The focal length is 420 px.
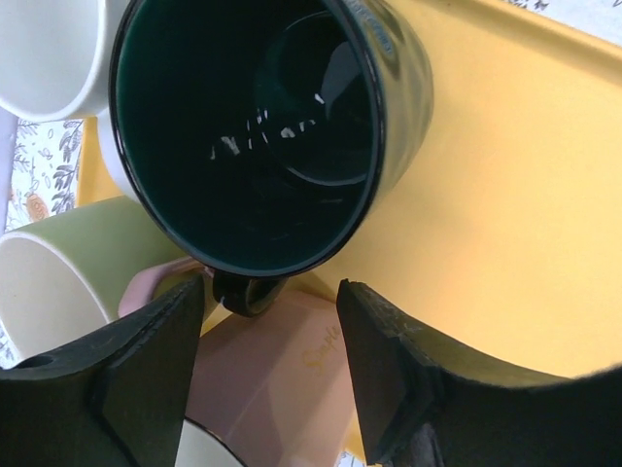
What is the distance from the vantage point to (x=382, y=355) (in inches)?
3.73

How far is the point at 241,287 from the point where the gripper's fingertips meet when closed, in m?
0.011

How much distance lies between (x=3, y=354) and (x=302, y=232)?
46.6cm

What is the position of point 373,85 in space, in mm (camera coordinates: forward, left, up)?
(91, -13, 32)

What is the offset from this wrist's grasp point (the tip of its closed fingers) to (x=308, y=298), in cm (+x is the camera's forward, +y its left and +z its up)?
(5.4, -1.3, -1.1)

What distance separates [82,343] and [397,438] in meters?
0.067

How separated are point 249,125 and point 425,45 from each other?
0.247 ft

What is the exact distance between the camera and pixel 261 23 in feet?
0.497

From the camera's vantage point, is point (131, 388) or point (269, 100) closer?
point (131, 388)

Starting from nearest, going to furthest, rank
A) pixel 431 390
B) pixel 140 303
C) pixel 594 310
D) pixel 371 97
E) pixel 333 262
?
pixel 431 390
pixel 371 97
pixel 140 303
pixel 594 310
pixel 333 262

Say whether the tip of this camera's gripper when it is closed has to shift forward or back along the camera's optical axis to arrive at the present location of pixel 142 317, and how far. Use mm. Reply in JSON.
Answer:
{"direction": "back", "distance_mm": 50}

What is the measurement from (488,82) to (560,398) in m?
0.141

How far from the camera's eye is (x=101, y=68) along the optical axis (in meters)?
0.118

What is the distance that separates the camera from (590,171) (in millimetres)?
154

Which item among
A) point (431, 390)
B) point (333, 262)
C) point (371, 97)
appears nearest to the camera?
point (431, 390)

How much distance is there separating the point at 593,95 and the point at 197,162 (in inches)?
5.37

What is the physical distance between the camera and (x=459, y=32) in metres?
0.155

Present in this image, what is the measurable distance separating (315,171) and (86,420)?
0.148m

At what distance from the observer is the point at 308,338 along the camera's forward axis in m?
0.176

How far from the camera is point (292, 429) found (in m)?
0.137

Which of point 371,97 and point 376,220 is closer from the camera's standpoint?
point 371,97

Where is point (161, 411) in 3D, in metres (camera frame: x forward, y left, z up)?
(0.097, 0.036, -0.043)

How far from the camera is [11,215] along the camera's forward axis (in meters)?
0.328

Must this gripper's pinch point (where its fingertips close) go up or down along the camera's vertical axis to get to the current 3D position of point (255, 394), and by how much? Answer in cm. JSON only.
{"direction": "down", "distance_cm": 3.4}

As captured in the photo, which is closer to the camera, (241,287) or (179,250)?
(241,287)

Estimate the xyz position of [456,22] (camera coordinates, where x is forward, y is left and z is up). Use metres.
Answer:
(0.154, -0.052, 0.075)

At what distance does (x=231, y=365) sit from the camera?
147mm
